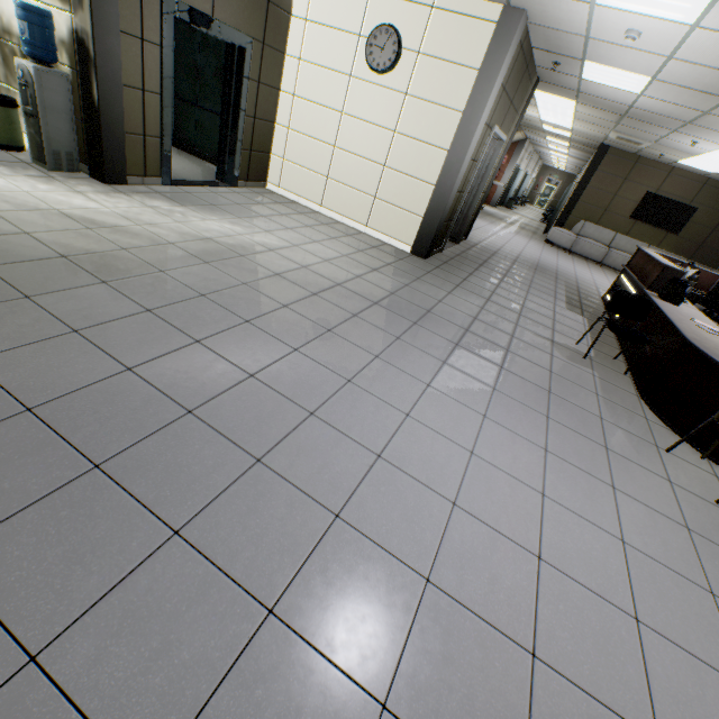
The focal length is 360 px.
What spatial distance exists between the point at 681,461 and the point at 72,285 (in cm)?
521

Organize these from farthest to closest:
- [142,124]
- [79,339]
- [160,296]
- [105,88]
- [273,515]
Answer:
[142,124] → [105,88] → [160,296] → [79,339] → [273,515]

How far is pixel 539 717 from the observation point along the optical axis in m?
1.34

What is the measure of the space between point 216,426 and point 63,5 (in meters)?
5.16

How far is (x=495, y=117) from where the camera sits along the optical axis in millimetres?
5824

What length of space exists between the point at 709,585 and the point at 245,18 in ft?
25.6

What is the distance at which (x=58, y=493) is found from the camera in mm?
1479

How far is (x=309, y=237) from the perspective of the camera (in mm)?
5309

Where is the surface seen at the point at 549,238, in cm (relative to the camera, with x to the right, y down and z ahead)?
(682, -432, 1287)

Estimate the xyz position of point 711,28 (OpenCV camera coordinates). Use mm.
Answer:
(3416, -3209, 3486)

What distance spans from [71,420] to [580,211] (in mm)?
15168

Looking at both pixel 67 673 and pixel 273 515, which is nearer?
pixel 67 673

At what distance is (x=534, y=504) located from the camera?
2.22 meters

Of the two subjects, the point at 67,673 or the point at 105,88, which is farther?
the point at 105,88

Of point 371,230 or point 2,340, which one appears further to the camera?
point 371,230

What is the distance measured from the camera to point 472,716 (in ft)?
4.22

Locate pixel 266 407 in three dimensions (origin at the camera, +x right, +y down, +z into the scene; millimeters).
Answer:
(-575, 296, 2229)

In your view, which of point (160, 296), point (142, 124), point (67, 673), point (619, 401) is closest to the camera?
point (67, 673)

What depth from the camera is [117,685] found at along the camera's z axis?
1.09 m

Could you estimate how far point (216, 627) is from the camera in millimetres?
1276

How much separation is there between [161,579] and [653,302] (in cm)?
622

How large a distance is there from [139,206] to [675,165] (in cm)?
1444

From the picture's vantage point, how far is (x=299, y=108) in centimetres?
624
